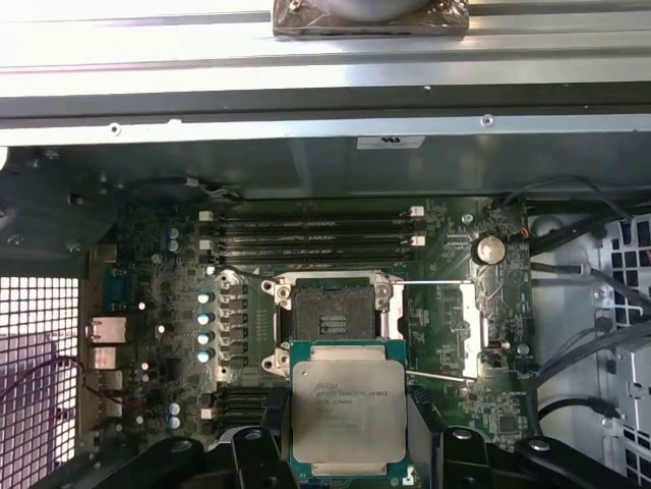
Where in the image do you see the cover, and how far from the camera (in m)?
[469,324], 0.247 m

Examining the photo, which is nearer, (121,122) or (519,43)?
(121,122)

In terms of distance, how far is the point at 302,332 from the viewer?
0.941 feet

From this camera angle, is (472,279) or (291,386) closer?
(291,386)

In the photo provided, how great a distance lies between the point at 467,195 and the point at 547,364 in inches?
4.98

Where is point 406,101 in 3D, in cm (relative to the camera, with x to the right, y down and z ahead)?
(3.0, -5.4, 14.7)

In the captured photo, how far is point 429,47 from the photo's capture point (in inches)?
12.58

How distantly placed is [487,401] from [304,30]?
0.312 metres

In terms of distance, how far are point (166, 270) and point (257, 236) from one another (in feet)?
0.235

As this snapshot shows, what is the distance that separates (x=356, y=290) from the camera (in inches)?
11.35

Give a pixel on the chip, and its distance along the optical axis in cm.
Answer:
[348, 412], 15.3 cm

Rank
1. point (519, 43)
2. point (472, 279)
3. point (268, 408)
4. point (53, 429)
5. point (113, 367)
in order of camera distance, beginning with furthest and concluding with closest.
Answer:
point (519, 43), point (472, 279), point (113, 367), point (53, 429), point (268, 408)

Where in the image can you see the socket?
[331,324]

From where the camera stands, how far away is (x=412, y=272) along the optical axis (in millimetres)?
291

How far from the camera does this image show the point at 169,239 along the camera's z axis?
29.6cm

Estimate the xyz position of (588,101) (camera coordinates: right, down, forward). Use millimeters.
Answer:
(97, -54, 147)

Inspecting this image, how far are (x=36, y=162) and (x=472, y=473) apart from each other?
0.203 m

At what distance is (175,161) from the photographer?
215mm

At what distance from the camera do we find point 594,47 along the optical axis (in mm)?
316

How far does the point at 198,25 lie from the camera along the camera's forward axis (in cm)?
32.5
